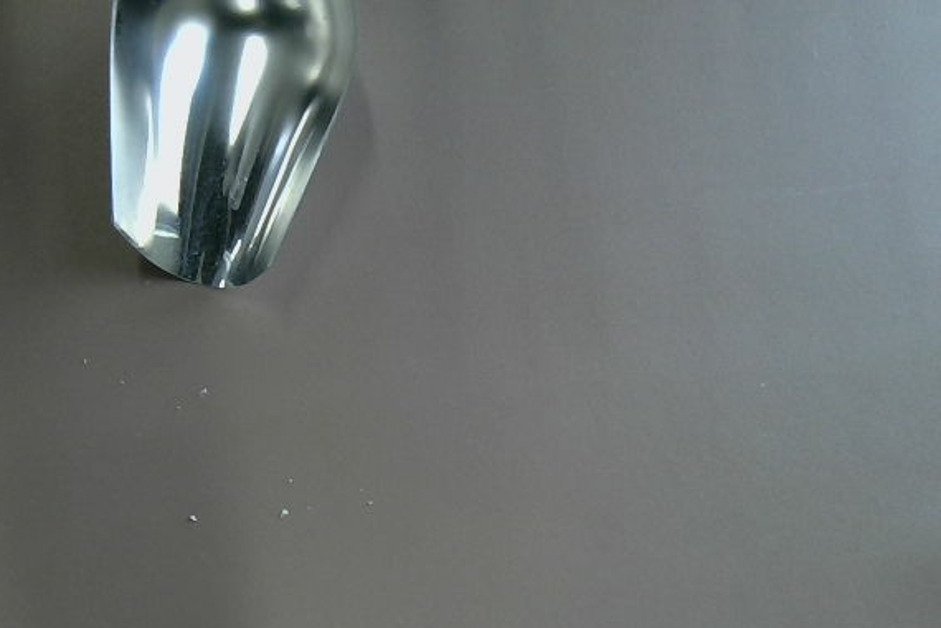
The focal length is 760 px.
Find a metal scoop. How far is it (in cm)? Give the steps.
Position in the image: (226, 86)
Edges: (111, 143), (322, 143)
Span in pixels = 322 − 111 = 211 px
Physical span ≈ 8.5 cm
Distance = focal length × physical span / span in pixels = 760 × 8.5 / 211 = 30.6 cm
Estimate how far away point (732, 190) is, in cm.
34.8
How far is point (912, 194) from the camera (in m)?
0.351
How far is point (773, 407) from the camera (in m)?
0.346
